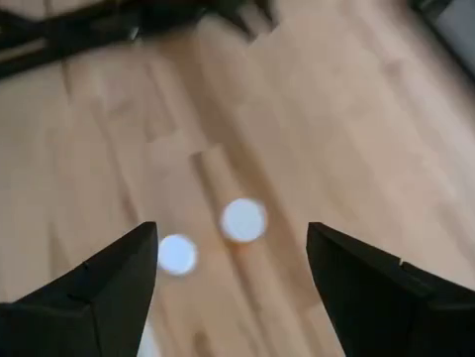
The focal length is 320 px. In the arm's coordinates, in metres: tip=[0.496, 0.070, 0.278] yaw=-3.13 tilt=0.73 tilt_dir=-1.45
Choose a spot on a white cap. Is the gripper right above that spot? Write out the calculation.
White cap: pixel (243, 221)
Where the gripper would land: (237, 282)
Error right in the picture ≈ 0.008 m
Error up in the picture ≈ 0.058 m
Picture right, in the arm's axes = (cos(yaw), sin(yaw)) = (cos(-3.13), sin(-3.13)) = (-1.000, -0.012)
Picture up, in the arm's axes = (-sin(yaw), cos(yaw)) = (0.012, -1.000)
Move = error right · picture right + error up · picture up = 0.008 · (-1.000, -0.012) + 0.058 · (0.012, -1.000) = (-0.007, -0.058) m
Goal = tip + move = (0.496, 0.070) + (-0.007, -0.058) = (0.489, 0.012) m
Length of the move = √((-0.007)² + (-0.058)²) = 0.058 m
Lined up (within 0.02 m)? 0.058 ≥ 0.02, so no
